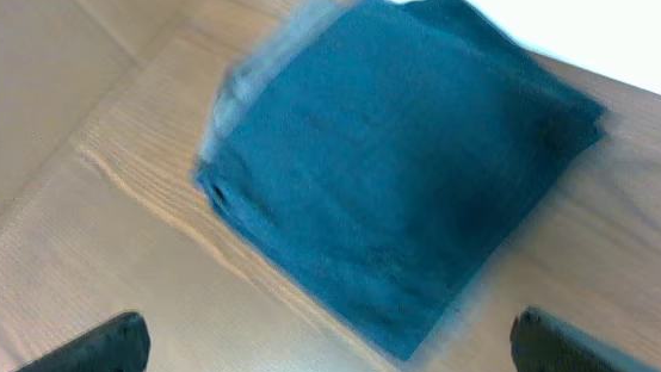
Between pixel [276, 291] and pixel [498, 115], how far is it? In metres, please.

Roughly 0.251m.

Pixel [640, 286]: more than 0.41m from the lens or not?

No.

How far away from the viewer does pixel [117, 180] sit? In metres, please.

Roughly 0.434m.

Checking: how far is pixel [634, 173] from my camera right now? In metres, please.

Roughly 0.337m.

